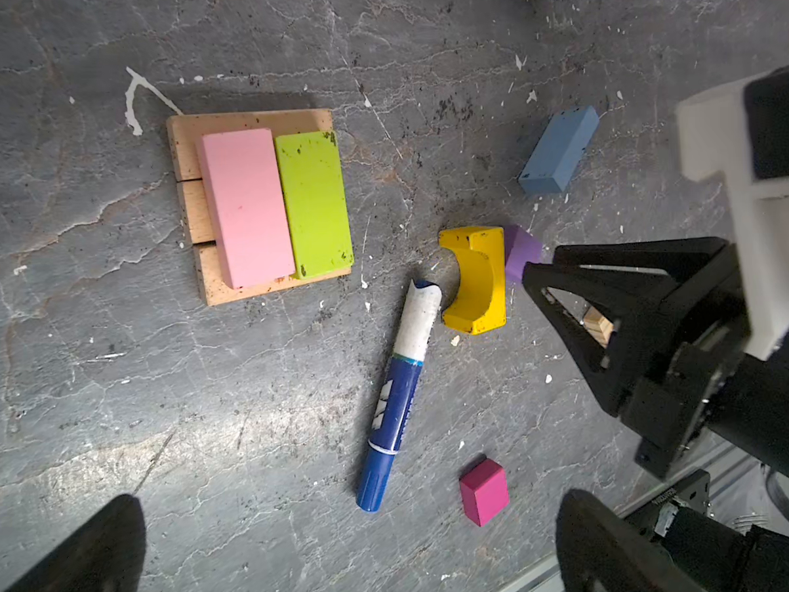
The axial distance from the jaws to the light-blue block near (570, 130) is 244 mm.
Right now, the pink block near (237, 155) is 137 mm from the gripper tips.
From the hand's current position, the light-blue block near (570, 130) is to the right.
The approach depth from the fingertips to the lime-green block near (307, 155) is about 137 mm.
The in-plane displacement between the gripper axis and the lime-green block near (307, 155) amounts to 17 mm to the left and 42 mm up.
In tool coordinates, the vertical delta from the gripper's pointing axis to the light-blue block near (570, 130) is 32 mm up.
